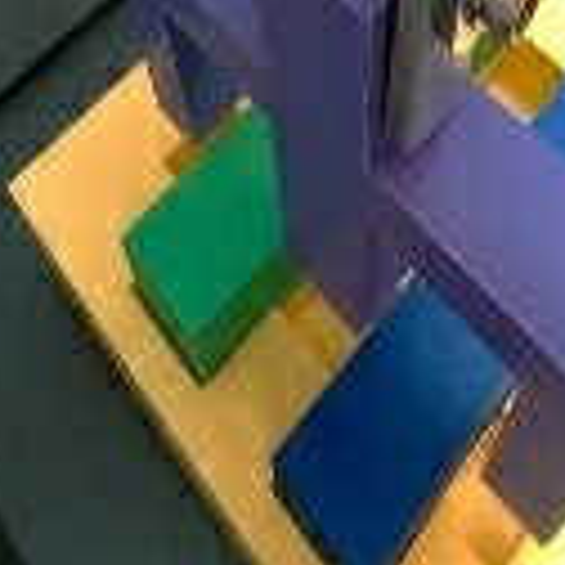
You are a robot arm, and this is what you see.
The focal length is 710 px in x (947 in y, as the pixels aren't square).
**Question:** What distance separates the surface at (91, 446) from the camera?
**Answer:** The depth is 28.8cm.

**Question:** which of the surface at (168, 2) and the surface at (535, 136) does the camera see from farther away
**Answer:** I think the surface at (168, 2).

**Question:** Is the camera closer to the surface at (374, 65) than to the surface at (181, 2)? Reply YES or NO.
**Answer:** YES

